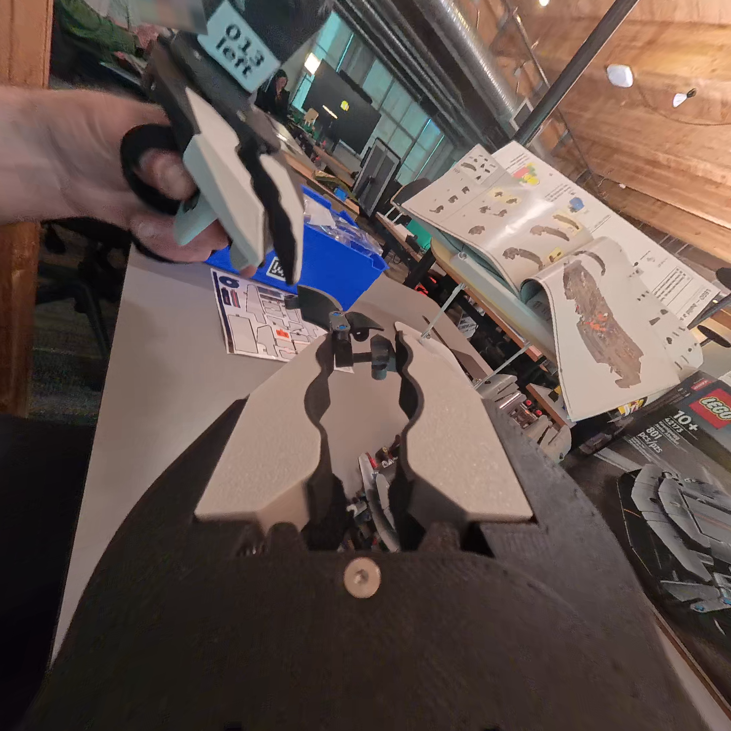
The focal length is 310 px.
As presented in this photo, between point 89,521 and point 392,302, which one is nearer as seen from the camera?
point 89,521

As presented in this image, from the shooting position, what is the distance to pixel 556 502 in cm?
6.5

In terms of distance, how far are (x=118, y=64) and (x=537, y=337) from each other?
1494 mm

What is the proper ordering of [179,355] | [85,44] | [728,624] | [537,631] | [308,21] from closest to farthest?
[537,631] < [308,21] < [179,355] < [728,624] < [85,44]

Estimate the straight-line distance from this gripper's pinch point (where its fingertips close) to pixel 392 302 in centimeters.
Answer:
57.6

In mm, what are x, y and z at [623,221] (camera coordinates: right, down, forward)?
(451, -251, 537)

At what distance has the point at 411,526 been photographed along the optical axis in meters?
0.212

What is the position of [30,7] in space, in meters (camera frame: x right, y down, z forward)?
(-0.376, -0.403, 0.344)

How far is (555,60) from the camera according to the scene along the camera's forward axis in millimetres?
3760

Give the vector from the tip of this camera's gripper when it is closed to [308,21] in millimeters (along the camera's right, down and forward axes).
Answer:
(-34, -187, 27)

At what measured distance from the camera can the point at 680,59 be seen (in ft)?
9.196

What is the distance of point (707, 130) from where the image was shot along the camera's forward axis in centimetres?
349.9

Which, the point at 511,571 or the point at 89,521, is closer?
the point at 511,571

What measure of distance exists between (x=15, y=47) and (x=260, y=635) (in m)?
0.616

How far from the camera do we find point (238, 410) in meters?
0.088

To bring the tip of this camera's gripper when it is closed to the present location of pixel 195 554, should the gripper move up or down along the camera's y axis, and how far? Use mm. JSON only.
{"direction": "down", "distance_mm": 49}

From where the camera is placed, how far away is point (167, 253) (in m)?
0.210

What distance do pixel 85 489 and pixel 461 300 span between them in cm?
252.7

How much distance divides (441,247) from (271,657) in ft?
1.774

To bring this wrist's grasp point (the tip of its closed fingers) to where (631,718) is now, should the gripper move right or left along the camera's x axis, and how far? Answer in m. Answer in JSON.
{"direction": "right", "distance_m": 0.032}

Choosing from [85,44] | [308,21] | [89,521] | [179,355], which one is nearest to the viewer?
[89,521]

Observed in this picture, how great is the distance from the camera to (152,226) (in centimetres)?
19.9

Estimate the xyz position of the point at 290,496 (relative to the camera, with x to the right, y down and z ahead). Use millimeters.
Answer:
(-16, 28, 66)

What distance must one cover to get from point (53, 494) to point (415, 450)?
380 millimetres

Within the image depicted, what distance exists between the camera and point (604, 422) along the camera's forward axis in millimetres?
517

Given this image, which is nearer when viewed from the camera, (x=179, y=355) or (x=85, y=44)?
(x=179, y=355)

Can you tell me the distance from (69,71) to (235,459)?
147.8 centimetres
